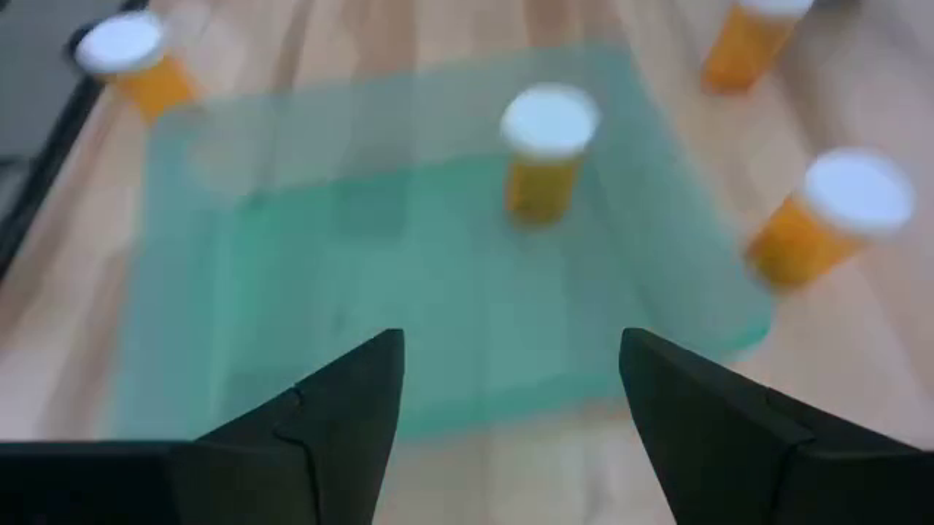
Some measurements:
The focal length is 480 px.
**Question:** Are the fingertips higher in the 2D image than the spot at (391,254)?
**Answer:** No.

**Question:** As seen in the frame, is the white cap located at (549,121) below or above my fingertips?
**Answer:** Above.

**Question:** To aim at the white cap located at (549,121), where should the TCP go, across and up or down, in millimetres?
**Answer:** 28 mm to the right and 40 mm up.

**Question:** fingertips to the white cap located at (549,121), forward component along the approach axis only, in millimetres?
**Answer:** 148 mm.

